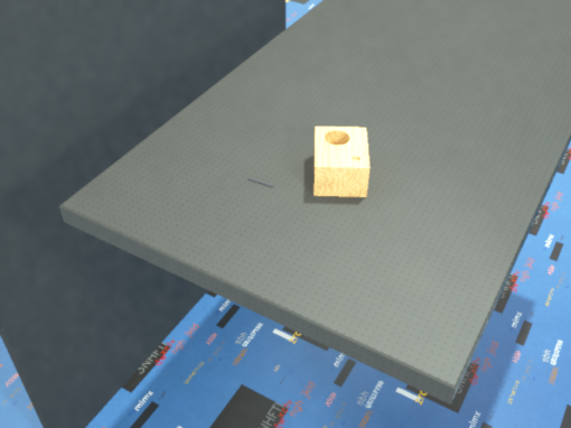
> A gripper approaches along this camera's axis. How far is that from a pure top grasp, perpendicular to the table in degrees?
48 degrees.
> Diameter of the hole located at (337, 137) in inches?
1.3 in.
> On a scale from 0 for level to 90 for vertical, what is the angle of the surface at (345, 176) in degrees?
90 degrees.
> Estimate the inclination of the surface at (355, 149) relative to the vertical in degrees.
90 degrees.
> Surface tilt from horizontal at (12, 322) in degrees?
90 degrees.
